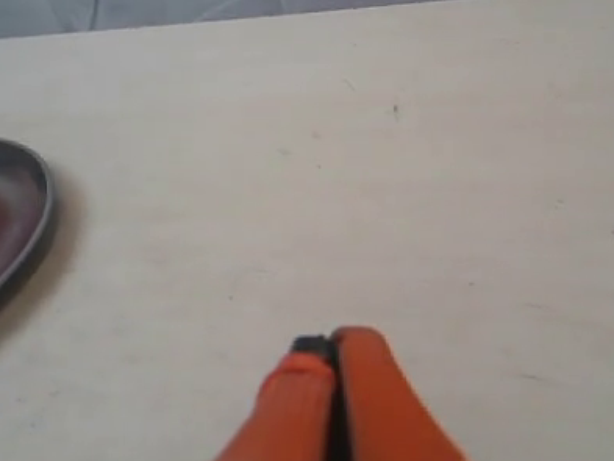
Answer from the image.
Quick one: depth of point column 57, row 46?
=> 69.5 cm or so.
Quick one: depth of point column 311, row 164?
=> 47.5 cm or so.
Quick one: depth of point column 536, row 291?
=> 35.8 cm or so.
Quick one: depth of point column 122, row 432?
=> 34.1 cm or so.
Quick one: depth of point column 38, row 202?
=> 47.6 cm or so.
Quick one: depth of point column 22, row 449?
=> 34.4 cm or so.
